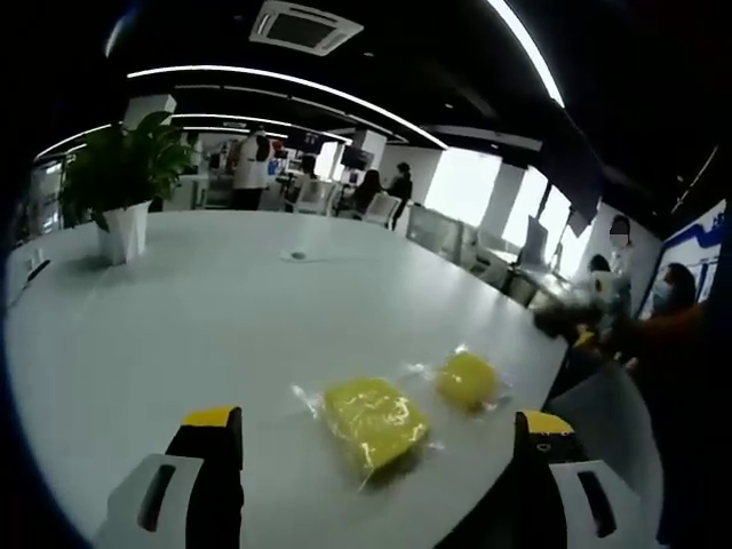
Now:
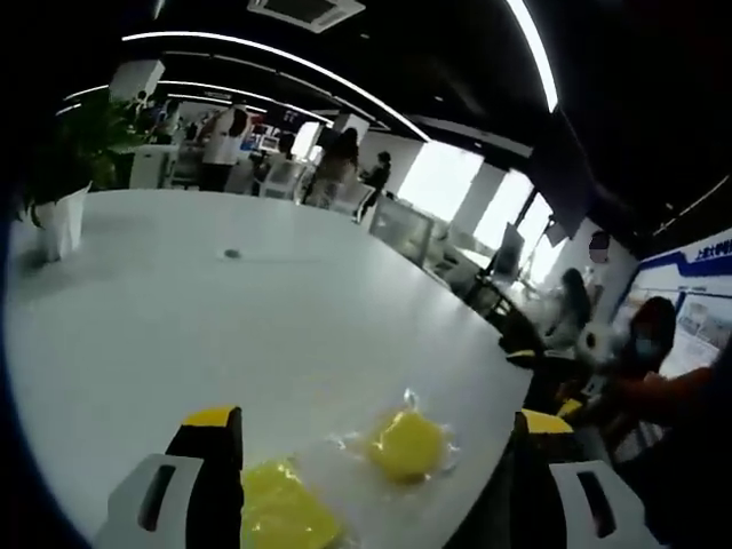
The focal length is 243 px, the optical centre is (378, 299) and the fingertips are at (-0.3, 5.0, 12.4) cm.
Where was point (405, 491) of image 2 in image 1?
[473, 415]
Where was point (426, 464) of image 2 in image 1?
[486, 393]
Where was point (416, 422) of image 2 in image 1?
[475, 358]
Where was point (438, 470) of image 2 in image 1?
[496, 400]
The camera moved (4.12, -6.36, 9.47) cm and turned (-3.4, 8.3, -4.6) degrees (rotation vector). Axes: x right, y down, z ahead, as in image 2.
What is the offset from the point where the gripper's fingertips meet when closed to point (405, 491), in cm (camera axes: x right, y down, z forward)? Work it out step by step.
In image 1: (473, 415)
Lens distortion: too large to triangulate
Depth ≈ 20.0 cm
Right of the camera ≈ 2.9 cm
Down from the camera ≈ 20.6 cm
From the fingertips = (right, down, depth) - fingertips = (2.9, 20.6, 20.0) - (-0.3, 5.0, 12.4) = (3.2, 15.6, 7.6) cm
Between the fingers? no
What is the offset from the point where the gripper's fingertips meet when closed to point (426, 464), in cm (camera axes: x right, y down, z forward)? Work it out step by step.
In image 1: (486, 393)
Lens distortion: too large to triangulate
Depth ≈ 20.2 cm
Right of the camera ≈ 4.8 cm
Down from the camera ≈ 16.8 cm
From the fingertips = (right, down, depth) - fingertips = (4.8, 16.8, 20.2) - (-0.3, 5.0, 12.4) = (5.1, 11.8, 7.8) cm
Between the fingers? no
